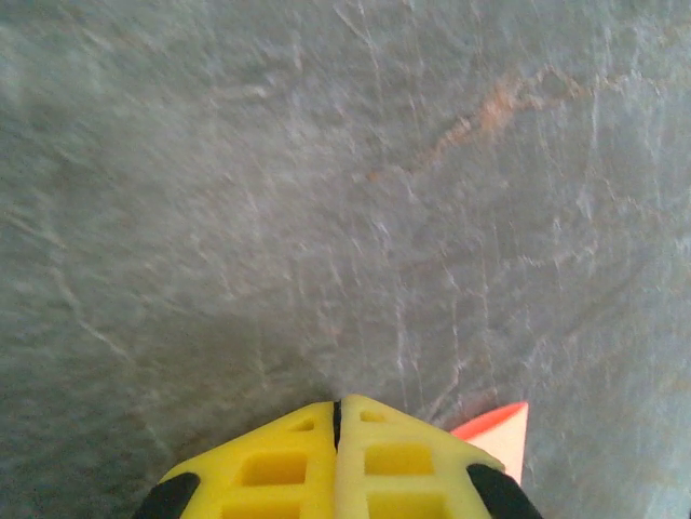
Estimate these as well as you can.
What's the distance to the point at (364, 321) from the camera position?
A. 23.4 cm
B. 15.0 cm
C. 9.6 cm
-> C.
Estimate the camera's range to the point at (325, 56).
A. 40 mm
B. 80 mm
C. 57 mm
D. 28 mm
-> B.
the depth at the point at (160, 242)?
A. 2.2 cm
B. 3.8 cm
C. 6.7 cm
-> C.
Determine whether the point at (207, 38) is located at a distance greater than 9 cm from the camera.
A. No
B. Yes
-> A.
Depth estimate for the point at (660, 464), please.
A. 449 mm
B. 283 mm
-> B.
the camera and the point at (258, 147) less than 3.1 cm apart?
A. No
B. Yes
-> A.
